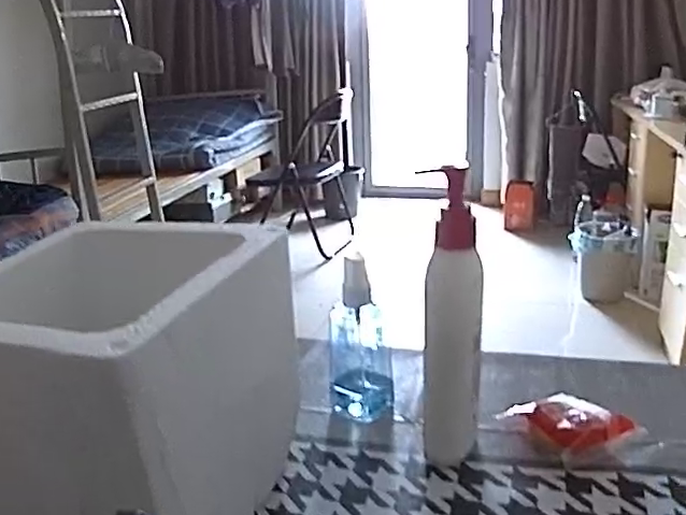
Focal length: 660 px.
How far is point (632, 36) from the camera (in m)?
3.310
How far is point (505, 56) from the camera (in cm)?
348.8
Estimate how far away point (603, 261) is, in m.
2.572
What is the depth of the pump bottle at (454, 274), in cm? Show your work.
Real size: about 19.5 cm
Opposite edges: (451, 465), (456, 168)
Size in pixels = sqrt((456 - 451)^2 + (465 - 168)^2) = 297 px
Distance = focal length * real size / size in pixels = 660 * 19.5 / 297 = 43.3 cm
